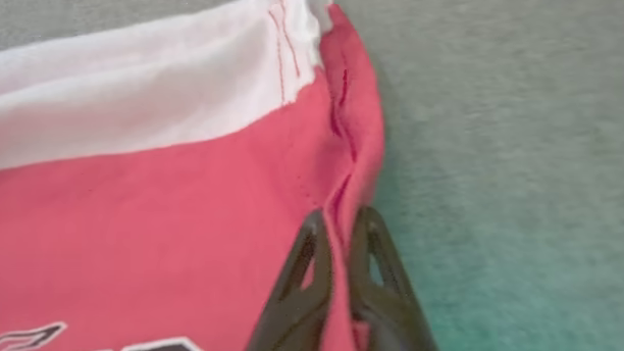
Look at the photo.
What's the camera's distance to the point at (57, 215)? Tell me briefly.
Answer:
15.6 centimeters, roughly.
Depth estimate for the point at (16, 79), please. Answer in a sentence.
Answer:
Its depth is about 17.4 centimeters.
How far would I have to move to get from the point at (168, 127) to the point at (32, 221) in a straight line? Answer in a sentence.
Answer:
It comes to 5.0 centimeters.
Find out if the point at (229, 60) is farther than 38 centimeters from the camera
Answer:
no
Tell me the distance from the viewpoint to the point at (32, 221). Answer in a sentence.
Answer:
The depth is 15.6 centimeters.
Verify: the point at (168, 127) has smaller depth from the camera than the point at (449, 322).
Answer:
no
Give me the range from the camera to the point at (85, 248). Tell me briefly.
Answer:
Maybe 14.4 centimeters.
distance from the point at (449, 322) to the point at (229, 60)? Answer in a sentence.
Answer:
My estimate is 10.2 centimeters.
